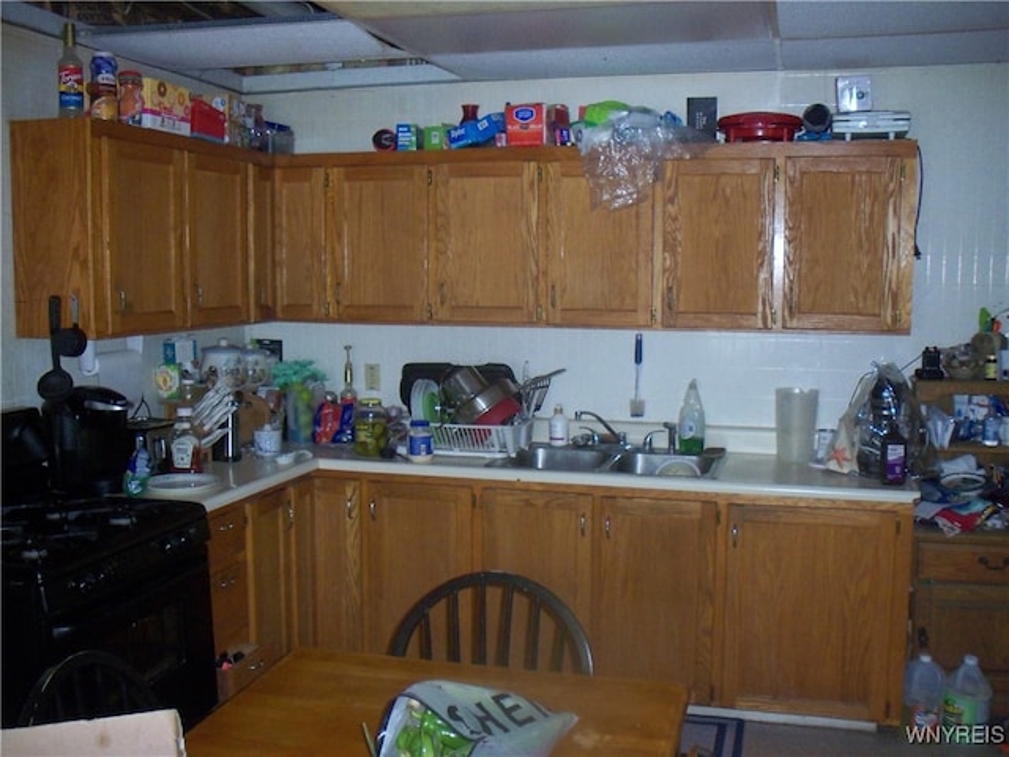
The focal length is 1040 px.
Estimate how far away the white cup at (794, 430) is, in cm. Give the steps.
Endpoints: (796, 387), (796, 463)
True span ≈ 28.7 cm
Apparent span = 463 − 387 = 76 px
Distance = focal length × true span ÷ apparent span = 1040 × 28.7 ÷ 76 = 392.7 cm
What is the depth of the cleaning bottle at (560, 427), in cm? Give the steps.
Endpoints: (559, 405), (558, 445)
True span ≈ 15.8 cm
Apparent span = √((559 − 558)² + (445 − 405)²) = 40 px
Distance = focal length × true span ÷ apparent span = 1040 × 15.8 ÷ 40 = 410.8 cm
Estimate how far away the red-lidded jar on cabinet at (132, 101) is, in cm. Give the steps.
Endpoints: (131, 69), (131, 124)
True span ≈ 17.8 cm
Apparent span = 124 − 69 = 55 px
Distance = focal length × true span ÷ apparent span = 1040 × 17.8 ÷ 55 = 336.6 cm
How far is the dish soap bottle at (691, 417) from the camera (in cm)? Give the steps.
Endpoints: (692, 378), (692, 454)
True span ≈ 29.2 cm
Apparent span = 454 − 378 = 76 px
Distance = focal length × true span ÷ apparent span = 1040 × 29.2 ÷ 76 = 399.6 cm
